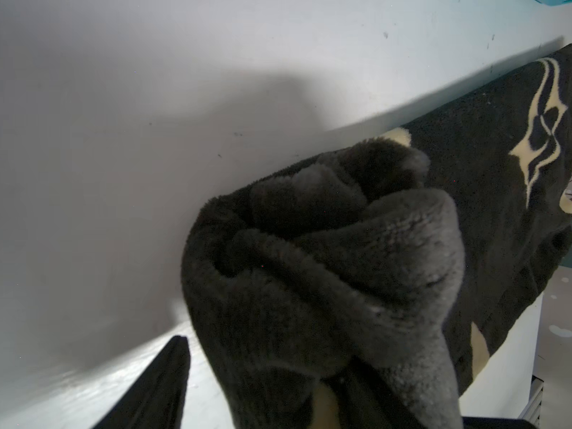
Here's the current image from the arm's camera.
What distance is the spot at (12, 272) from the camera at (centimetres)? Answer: 7.0
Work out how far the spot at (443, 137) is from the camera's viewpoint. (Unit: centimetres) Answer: 16.7
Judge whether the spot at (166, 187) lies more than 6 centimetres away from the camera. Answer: yes
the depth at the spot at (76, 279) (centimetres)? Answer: 7.9
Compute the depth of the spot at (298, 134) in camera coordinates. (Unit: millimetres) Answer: 121
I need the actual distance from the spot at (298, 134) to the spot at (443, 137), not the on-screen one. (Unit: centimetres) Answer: 10.7
